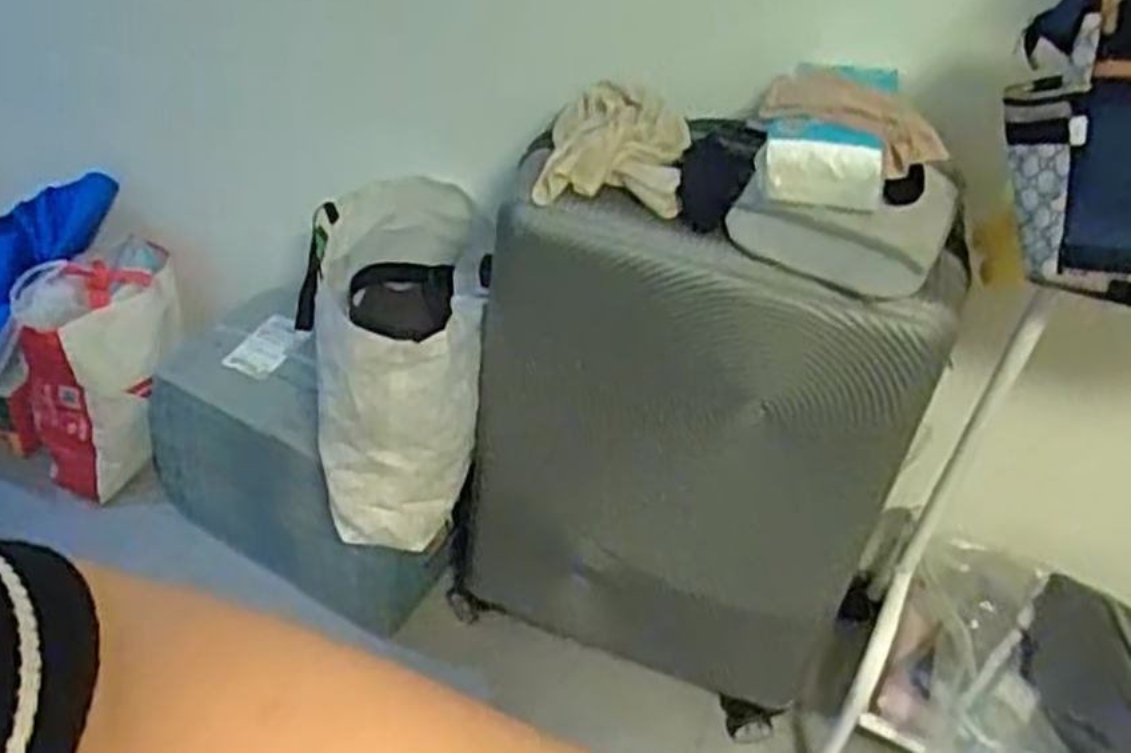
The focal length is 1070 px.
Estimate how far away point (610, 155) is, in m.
1.05
